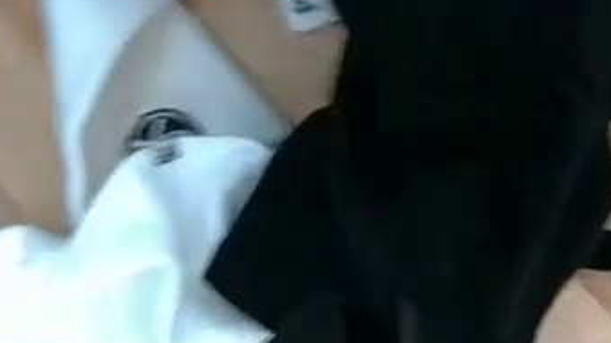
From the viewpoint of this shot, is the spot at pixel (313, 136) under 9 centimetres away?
No.
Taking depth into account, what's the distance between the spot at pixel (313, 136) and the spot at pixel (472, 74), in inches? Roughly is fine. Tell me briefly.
Going straight from the spot at pixel (313, 136) to the spot at pixel (472, 74) covers 2 inches.
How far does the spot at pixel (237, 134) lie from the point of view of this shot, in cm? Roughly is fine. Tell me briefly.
Looking through the camera, the spot at pixel (237, 134) is about 21 centimetres away.
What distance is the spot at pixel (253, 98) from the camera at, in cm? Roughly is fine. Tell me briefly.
The distance from the camera to the spot at pixel (253, 98) is 21 centimetres.
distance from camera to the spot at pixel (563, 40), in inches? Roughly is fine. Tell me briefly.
Relative to the camera, the spot at pixel (563, 40) sits at a depth of 5 inches.
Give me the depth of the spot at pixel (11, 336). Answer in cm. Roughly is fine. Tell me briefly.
In camera coordinates, the spot at pixel (11, 336) has a depth of 21 centimetres.
